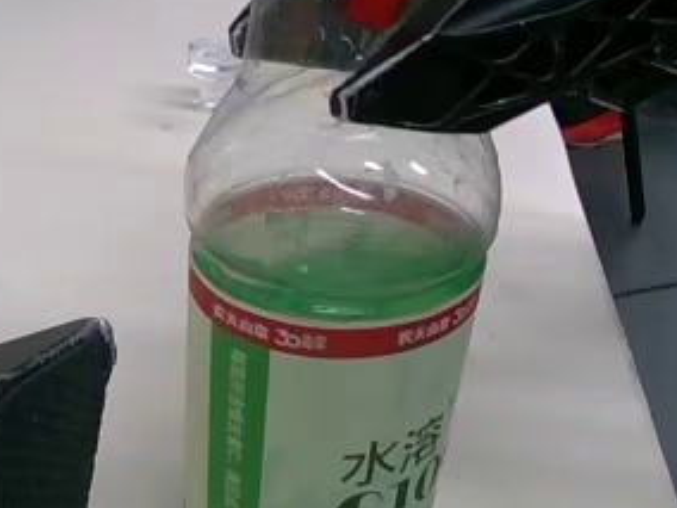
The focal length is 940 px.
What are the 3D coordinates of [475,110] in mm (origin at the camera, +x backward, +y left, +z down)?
(-166, -24, -25)

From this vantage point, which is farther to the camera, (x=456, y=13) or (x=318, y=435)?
(x=318, y=435)

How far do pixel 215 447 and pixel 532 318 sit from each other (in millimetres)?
189

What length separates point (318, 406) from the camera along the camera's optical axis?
7.26 inches

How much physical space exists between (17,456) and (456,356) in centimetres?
12.9

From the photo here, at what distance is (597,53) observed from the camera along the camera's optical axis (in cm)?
17.4

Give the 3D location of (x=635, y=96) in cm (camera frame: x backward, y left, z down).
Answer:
(-19.5, -6.2, -3.3)

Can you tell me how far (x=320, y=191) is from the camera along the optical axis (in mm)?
166

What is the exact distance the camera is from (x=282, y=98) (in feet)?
0.549

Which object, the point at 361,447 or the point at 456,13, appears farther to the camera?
the point at 361,447

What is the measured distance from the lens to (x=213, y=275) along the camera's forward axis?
18.2cm

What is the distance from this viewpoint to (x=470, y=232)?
0.571 ft

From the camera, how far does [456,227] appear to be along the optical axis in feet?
0.563

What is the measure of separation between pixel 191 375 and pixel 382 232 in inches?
2.32

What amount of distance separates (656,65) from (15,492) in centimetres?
15.5

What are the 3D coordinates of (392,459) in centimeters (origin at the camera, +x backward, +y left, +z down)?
(-19.5, -1.1, 4.2)

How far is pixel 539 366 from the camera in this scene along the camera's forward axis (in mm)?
335

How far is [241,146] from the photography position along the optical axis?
0.171m

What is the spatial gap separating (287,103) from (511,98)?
0.040 meters

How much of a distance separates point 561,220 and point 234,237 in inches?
10.91
